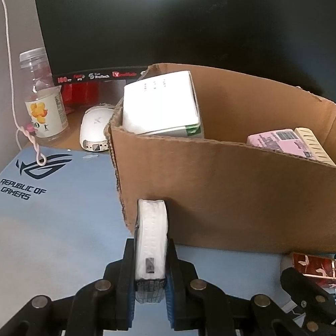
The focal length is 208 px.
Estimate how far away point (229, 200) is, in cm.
11.4
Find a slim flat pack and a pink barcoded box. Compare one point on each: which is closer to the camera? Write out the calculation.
Slim flat pack: pixel (151, 238), depth ≈ 10.0 cm
Pink barcoded box: pixel (283, 140), depth ≈ 18.5 cm
Comparison: 10.0 < 18.5
Closer: slim flat pack
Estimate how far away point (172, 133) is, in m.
0.107
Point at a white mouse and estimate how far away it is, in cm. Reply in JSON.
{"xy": [93, 130], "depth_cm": 25.8}
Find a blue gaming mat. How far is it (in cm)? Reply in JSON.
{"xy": [25, 227], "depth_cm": 18.3}
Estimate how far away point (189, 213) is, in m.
0.131
